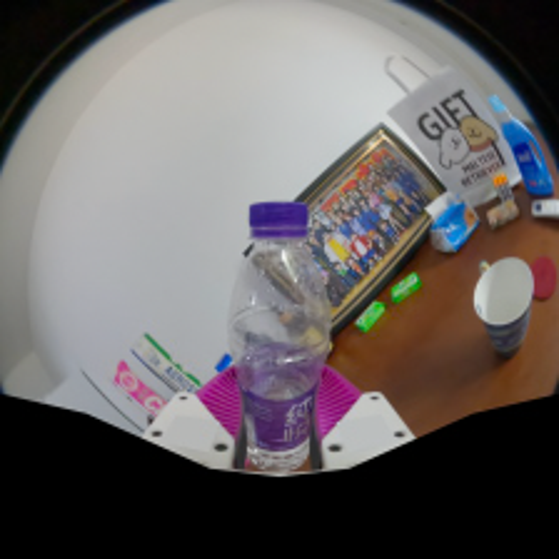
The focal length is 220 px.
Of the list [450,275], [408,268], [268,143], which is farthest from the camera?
[268,143]

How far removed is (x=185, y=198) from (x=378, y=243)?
1.945ft

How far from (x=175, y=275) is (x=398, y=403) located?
69.6 cm

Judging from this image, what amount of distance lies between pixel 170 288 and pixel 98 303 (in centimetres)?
43.0

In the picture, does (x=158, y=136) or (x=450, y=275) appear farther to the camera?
(x=158, y=136)

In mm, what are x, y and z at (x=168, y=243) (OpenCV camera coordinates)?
(-368, -114, 641)

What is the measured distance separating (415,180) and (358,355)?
0.536 metres

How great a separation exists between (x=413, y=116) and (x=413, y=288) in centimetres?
44.4

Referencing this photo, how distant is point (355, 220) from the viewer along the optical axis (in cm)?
56.3

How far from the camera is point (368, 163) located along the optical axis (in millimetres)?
546

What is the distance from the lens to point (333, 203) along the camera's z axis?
22.44 inches

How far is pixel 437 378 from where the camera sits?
0.237m

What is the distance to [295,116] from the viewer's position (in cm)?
54.8

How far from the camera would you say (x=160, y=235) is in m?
0.636

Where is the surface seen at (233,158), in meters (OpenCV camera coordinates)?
(-0.145, -0.366, 0.584)

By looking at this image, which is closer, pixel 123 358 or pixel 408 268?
pixel 408 268

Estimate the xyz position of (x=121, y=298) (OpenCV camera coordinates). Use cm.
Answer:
(-62.7, 7.8, 68.1)

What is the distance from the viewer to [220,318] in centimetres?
68.8

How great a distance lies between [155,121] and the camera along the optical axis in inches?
21.41

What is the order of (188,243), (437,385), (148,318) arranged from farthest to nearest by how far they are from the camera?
1. (148,318)
2. (188,243)
3. (437,385)

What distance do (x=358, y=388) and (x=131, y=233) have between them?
0.829 m

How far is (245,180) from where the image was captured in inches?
23.60

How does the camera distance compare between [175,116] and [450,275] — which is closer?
[450,275]
